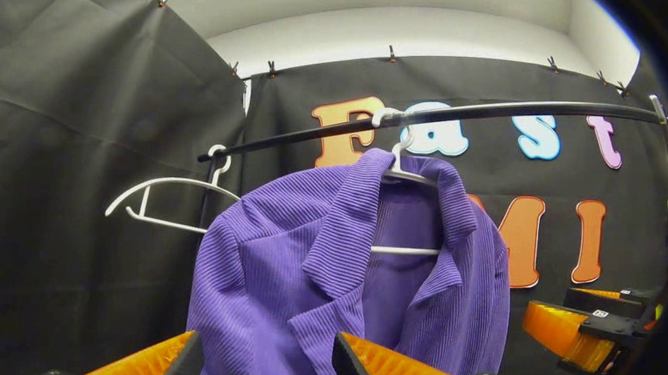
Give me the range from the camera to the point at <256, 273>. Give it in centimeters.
21.4 centimeters

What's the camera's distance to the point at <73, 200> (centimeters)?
36.3 centimeters

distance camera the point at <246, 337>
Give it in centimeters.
17.2 centimeters

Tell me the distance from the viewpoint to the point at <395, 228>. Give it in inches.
12.2 inches

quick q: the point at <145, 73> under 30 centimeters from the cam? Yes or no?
no

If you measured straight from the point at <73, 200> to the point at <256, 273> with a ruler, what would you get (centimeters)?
47.3 centimeters

